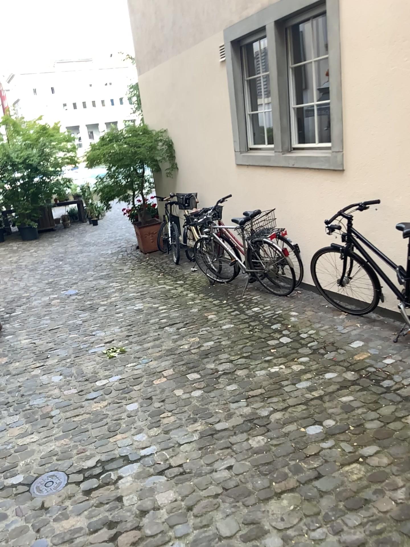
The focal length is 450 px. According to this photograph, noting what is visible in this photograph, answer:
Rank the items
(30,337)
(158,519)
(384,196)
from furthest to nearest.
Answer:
(30,337) → (384,196) → (158,519)

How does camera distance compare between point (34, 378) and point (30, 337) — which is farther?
point (30, 337)

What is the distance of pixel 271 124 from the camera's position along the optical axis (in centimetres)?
495

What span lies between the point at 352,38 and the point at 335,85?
38 cm

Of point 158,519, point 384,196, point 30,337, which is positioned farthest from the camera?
point 30,337

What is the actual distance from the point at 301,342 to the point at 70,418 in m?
1.90

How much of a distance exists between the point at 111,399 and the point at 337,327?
6.58ft

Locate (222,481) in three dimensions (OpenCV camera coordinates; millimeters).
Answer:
(89, 1046, 2229)

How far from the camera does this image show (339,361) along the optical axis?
333 centimetres

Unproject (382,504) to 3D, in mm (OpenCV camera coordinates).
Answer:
(773, 1026, 1969)

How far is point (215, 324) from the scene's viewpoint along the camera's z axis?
4441 mm

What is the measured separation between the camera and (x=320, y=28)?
159 inches

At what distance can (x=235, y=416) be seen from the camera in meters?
2.78

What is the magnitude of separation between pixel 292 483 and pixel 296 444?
0.97ft

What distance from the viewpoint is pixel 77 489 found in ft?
7.57

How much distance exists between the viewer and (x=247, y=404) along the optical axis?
2.91m

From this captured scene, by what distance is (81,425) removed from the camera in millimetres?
2916

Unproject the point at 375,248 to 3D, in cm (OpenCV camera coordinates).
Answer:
(144, -16, 382)

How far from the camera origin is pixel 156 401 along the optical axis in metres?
3.10

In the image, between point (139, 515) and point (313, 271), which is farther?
point (313, 271)

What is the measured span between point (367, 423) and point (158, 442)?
119 centimetres

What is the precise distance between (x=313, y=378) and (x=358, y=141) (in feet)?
6.50

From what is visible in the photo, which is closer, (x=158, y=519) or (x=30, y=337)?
(x=158, y=519)
